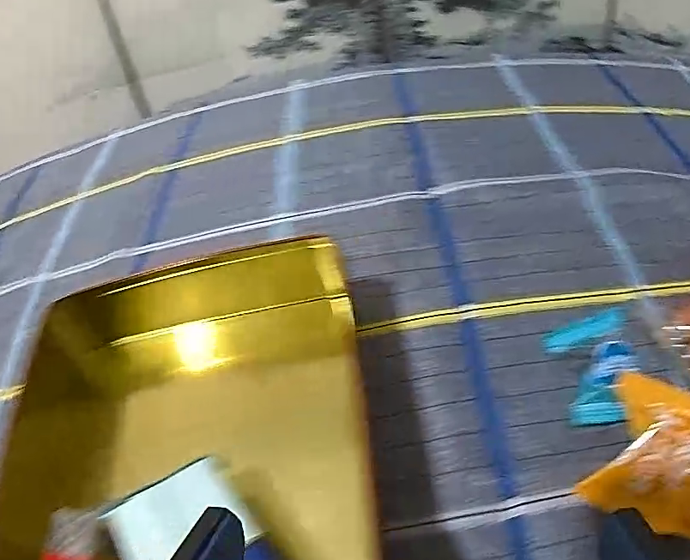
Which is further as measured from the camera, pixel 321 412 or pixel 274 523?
pixel 321 412

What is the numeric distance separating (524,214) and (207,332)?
0.205 m

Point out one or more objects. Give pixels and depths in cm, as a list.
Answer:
- gold tin [184,339]: 29.6 cm

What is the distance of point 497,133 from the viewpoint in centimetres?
39.2

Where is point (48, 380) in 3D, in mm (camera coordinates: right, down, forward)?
(-164, 47, 255)

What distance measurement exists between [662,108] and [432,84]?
0.699 feet

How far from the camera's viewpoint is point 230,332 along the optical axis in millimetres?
292

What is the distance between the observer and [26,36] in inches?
32.29

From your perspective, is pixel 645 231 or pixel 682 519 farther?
pixel 645 231

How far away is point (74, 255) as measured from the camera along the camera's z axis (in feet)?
1.265

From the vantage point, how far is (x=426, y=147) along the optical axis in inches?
15.29

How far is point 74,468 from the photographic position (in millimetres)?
249

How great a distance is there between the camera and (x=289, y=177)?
39.2 cm

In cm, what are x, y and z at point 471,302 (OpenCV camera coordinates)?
(6.7, 1.1, 27.6)

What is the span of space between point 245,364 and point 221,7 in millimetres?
819

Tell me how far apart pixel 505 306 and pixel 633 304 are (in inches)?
2.86

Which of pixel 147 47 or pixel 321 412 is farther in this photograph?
pixel 147 47

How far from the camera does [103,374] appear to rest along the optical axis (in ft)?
0.957
